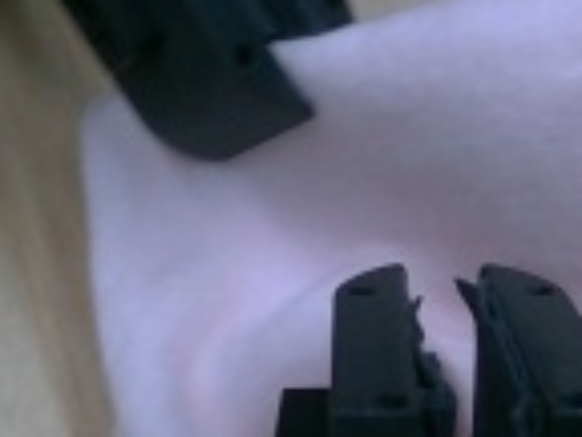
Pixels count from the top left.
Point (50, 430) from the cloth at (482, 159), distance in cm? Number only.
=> 7.4
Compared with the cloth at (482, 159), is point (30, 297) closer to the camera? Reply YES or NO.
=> NO
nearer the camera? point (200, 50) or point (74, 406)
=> point (200, 50)
